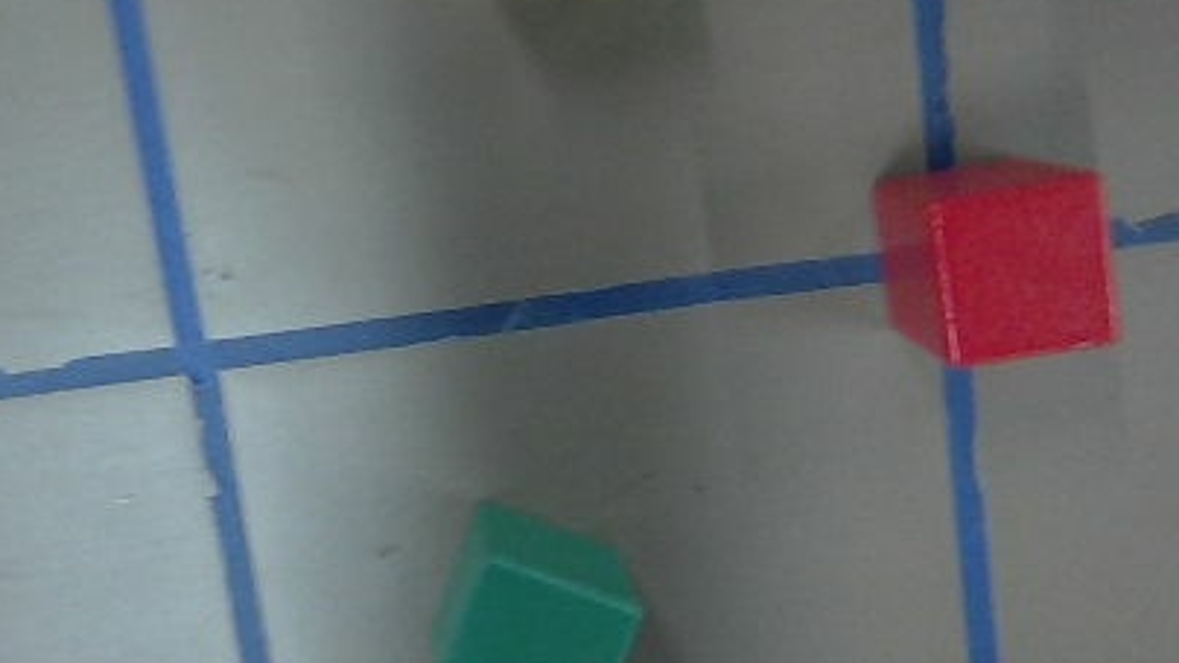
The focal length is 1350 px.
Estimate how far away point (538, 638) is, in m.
0.40
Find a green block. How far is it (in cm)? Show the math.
Position in the image: (544, 614)
Endpoints: (449, 596), (622, 659)
Apparent span = sqrt((622 - 449)^2 + (659 - 596)^2) = 184 px
True span ≈ 5.3 cm
Depth = focal length * true span / apparent span = 1350 * 5.3 / 184 = 38.9 cm
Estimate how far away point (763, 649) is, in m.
0.45
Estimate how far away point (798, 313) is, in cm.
43.1
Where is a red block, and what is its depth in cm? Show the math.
Position in the image: (999, 249)
Endpoints: (885, 278), (1110, 246)
Apparent span = sqrt((1110 - 885)^2 + (278 - 246)^2) = 227 px
True span ≈ 6.3 cm
Depth = focal length * true span / apparent span = 1350 * 6.3 / 227 = 37.5 cm
